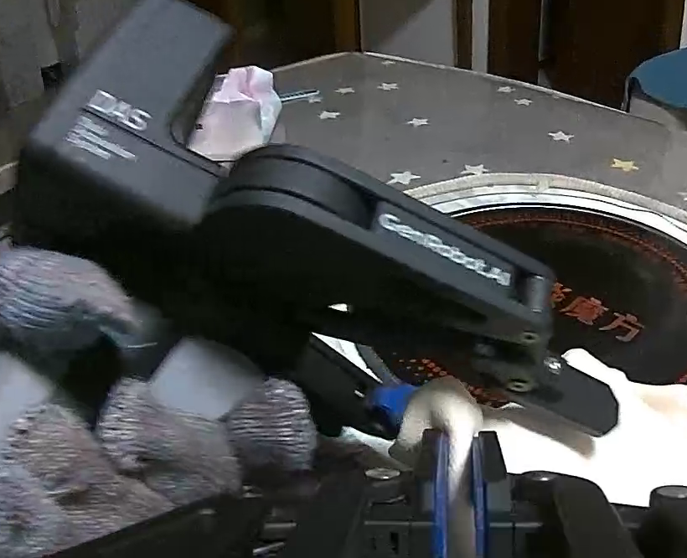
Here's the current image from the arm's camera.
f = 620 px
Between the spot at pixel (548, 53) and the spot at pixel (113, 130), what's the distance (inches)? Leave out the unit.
118
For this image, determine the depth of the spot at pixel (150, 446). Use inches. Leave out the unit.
5
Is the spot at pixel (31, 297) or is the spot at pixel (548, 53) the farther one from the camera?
spot at pixel (548, 53)
